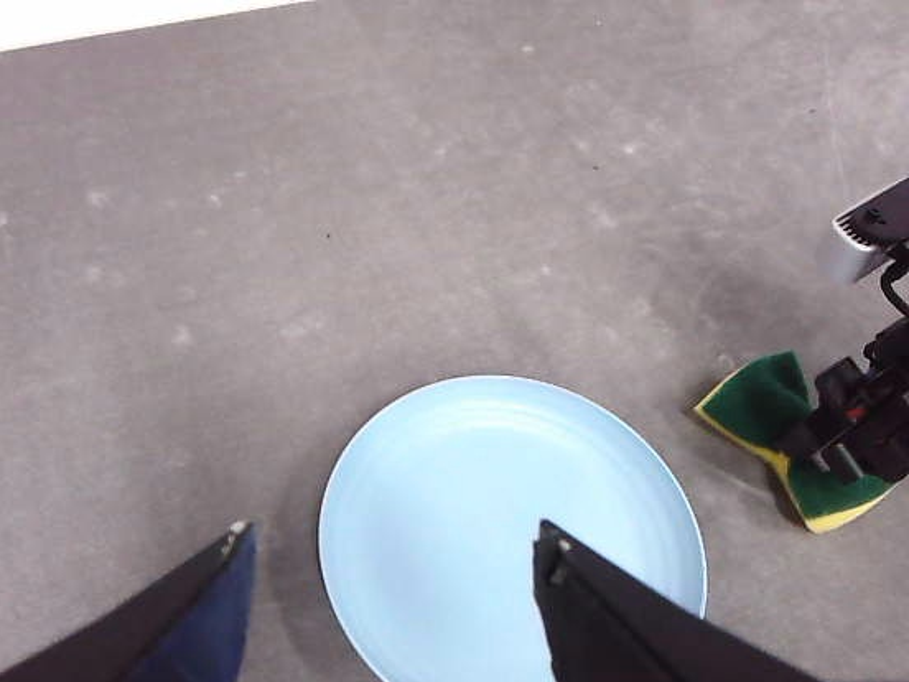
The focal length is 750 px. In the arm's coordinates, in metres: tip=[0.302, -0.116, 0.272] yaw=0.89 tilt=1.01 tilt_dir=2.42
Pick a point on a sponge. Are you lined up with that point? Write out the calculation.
Sponge: pixel (764, 396)
Going straight down, the gripper lands: below the picture
Gap right in the picture ≈ 0.229 m
Gap up in the picture ≈ 0.207 m
Picture right, in the arm's axes = (cos(yaw), sin(yaw)) = (cos(0.89), sin(0.89)) = (0.629, 0.777)
Picture up, in the arm's axes = (-sin(yaw), cos(yaw)) = (-0.777, 0.629)
Move = gap right · picture right + gap up · picture up = 0.229 · (0.629, 0.777) + 0.207 · (-0.777, 0.629) = (-0.017, 0.308) m
Target = tip + move = (0.302, -0.116) + (-0.017, 0.308) = (0.285, 0.192) m
Length of the move = √((-0.017)² + 0.308²) = 0.308 m
Lined up (within 0.02 m)? 0.308 ≥ 0.02, so no
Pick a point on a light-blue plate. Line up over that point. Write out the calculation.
Light-blue plate: pixel (442, 490)
Going straight down, the gripper lands: below the picture
Gap right in the picture ≈ 0.040 m
Gap up in the picture ≈ 0.157 m
Picture right, in the arm's axes = (cos(yaw), sin(yaw)) = (cos(0.89), sin(0.89)) = (0.629, 0.777)
Picture up, in the arm's axes = (-sin(yaw), cos(yaw)) = (-0.777, 0.629)
Move = gap right · picture right + gap up · picture up = 0.040 · (0.629, 0.777) + 0.157 · (-0.777, 0.629) = (-0.097, 0.130) m
Target = tip + move = (0.302, -0.116) + (-0.097, 0.130) = (0.205, 0.014) m
Length of the move = √((-0.097)² + 0.130²) = 0.162 m
Lined up already (within 0.02 m)? 0.162 ≥ 0.02, so no
